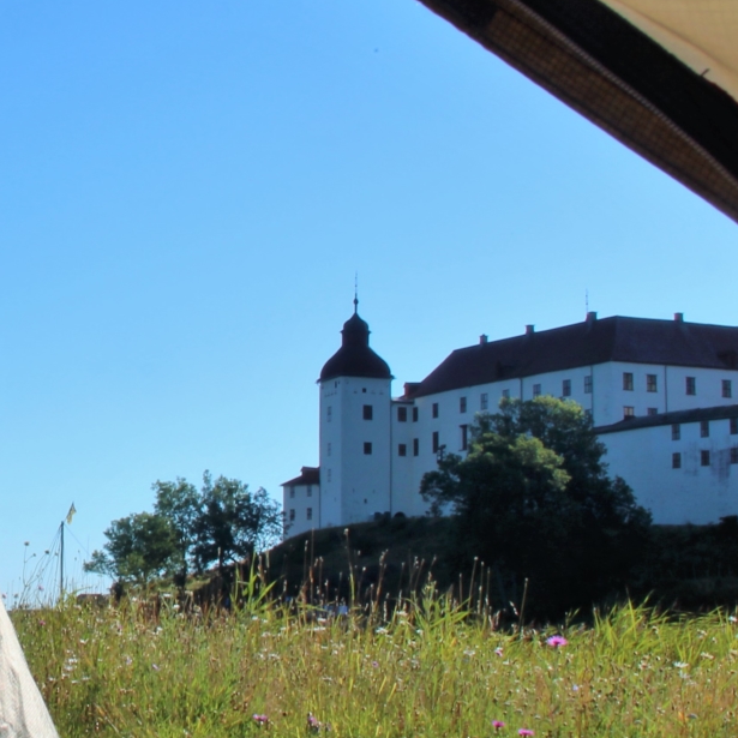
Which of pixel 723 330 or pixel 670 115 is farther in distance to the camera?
pixel 723 330

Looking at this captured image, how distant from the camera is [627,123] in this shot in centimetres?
167

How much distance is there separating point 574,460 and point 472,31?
60.3 meters

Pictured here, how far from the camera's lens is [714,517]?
2266 inches

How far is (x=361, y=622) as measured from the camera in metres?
6.97

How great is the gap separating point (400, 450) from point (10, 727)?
72926mm

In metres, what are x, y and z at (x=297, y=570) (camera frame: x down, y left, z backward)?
(10.95, 3.90, -67.11)

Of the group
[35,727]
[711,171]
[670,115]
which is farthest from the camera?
[35,727]

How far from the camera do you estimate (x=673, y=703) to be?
4.90 metres

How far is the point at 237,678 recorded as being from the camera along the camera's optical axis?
6.01 meters

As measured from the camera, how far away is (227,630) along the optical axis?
6625mm

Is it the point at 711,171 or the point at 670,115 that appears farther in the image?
the point at 711,171

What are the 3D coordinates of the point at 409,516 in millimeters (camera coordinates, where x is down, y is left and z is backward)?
(8471, -2345, -70880)

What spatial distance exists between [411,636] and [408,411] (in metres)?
70.2

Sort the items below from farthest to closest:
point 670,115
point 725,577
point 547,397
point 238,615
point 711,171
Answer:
1. point 547,397
2. point 725,577
3. point 238,615
4. point 711,171
5. point 670,115

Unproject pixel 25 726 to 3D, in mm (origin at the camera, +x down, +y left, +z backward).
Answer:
(690, 662, -2387)

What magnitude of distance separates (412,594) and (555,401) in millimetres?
58480

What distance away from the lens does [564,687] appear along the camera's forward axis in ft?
17.5

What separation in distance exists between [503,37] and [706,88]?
301 mm

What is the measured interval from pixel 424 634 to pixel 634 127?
16.0 feet

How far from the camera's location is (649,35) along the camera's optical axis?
149cm

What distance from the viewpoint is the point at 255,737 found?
536 cm

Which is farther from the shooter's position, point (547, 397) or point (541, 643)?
point (547, 397)
